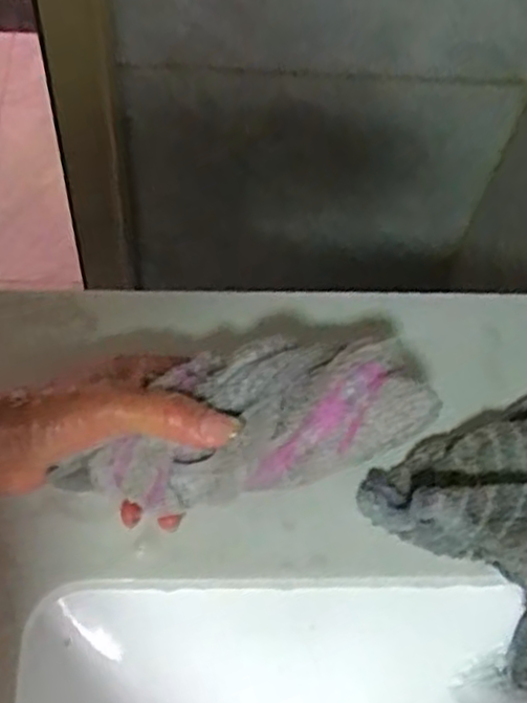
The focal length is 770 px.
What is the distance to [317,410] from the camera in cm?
35.8

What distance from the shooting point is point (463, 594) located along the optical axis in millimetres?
433

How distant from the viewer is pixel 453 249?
0.932 m

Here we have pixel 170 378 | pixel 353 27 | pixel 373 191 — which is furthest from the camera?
pixel 373 191

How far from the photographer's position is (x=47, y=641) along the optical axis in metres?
0.391

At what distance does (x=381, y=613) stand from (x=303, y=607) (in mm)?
46

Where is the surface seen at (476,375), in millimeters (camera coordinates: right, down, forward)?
(125, 15, 459)

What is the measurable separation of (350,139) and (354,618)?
52.9 cm

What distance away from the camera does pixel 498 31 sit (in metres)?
0.728

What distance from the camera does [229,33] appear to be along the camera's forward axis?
0.702m

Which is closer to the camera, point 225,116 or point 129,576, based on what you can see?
point 129,576

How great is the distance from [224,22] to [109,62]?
130mm

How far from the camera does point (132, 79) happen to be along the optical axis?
755mm

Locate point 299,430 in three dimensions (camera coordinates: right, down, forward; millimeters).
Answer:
(17, 37, 360)

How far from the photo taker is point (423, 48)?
72.6 centimetres

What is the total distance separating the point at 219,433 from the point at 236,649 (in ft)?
0.529

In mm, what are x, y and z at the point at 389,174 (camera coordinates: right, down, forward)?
(134, -187, 855)

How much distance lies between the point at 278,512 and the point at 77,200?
62.3 centimetres

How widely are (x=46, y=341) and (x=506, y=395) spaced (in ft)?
0.889

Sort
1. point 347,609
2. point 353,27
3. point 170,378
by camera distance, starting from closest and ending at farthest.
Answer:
point 170,378, point 347,609, point 353,27

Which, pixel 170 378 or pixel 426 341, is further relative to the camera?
pixel 426 341

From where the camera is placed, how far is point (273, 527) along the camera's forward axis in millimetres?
398

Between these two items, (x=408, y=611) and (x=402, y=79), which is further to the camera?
(x=402, y=79)
